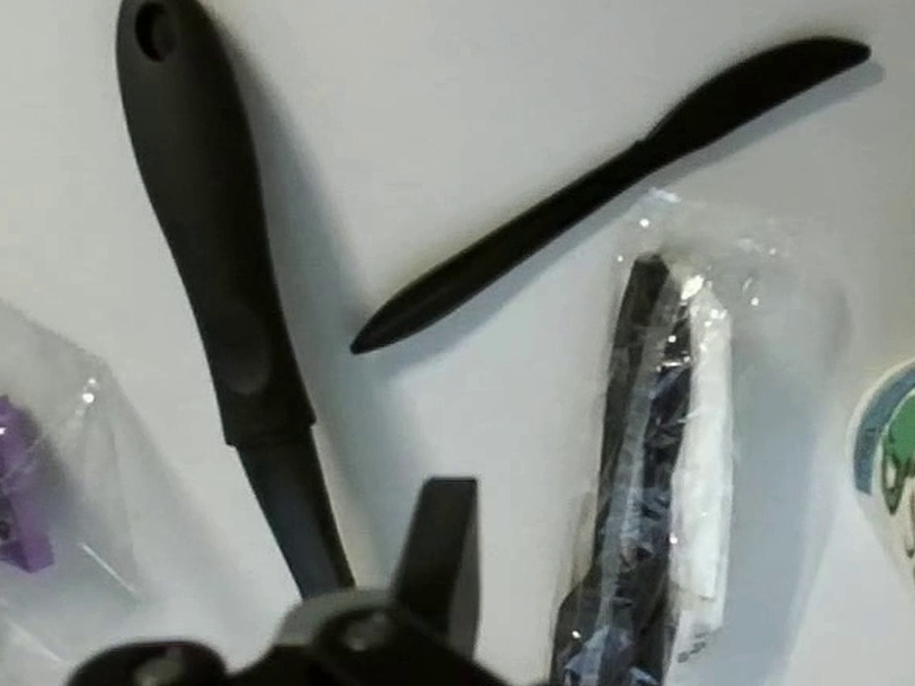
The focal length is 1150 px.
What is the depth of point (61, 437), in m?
0.325
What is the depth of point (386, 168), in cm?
31.5
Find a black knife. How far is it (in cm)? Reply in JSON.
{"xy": [780, 72], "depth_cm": 31.2}
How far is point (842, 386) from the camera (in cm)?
34.8
